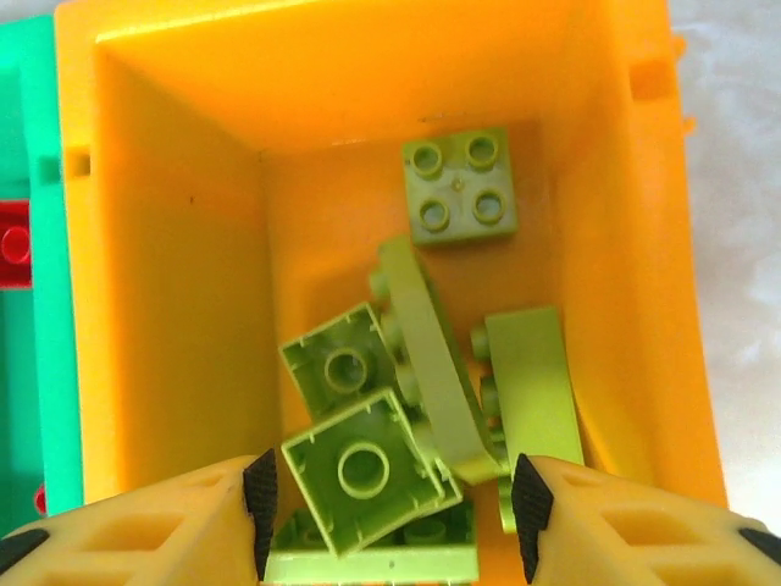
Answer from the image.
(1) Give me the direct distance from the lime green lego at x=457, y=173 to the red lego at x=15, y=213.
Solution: 16.3 cm or so.
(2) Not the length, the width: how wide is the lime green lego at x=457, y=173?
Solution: 3.0 cm wide.
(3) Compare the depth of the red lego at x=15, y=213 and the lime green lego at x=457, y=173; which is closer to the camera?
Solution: The lime green lego is nearer.
